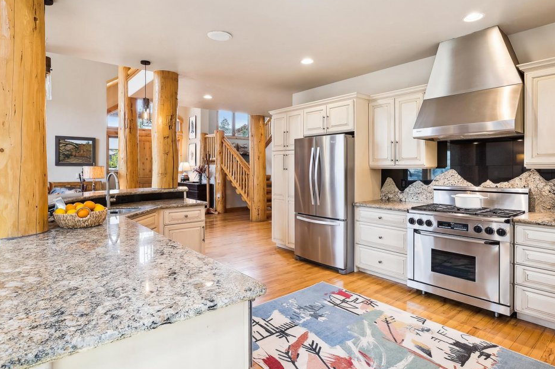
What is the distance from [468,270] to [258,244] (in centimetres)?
319

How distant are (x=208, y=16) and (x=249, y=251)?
10.9ft

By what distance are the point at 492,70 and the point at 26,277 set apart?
3640mm

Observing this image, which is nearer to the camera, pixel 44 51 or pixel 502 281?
pixel 44 51

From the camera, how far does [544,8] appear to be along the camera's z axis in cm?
254

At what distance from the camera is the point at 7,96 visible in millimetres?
1750

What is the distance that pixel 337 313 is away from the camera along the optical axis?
285 cm

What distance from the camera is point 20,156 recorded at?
1804 mm

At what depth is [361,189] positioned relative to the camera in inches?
159

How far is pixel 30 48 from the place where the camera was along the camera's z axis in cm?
182

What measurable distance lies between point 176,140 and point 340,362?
3.31 m

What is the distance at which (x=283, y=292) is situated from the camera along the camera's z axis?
11.0ft

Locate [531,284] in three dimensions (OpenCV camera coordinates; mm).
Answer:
(2057, 808, 2613)

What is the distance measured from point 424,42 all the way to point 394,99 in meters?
0.69

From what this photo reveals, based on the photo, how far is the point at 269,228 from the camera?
6.66m

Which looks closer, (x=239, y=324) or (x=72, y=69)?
(x=239, y=324)

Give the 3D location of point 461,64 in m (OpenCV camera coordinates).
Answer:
(1.80, -1.18, 3.08)

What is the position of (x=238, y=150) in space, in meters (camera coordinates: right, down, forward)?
(-1.25, -1.08, 10.02)

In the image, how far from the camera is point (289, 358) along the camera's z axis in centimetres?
223

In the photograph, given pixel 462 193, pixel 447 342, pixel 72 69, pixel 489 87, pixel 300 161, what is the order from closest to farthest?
pixel 447 342
pixel 489 87
pixel 462 193
pixel 300 161
pixel 72 69

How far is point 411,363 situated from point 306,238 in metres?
2.30

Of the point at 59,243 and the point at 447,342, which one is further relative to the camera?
the point at 447,342

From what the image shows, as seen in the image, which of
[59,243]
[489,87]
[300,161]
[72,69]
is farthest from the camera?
[72,69]
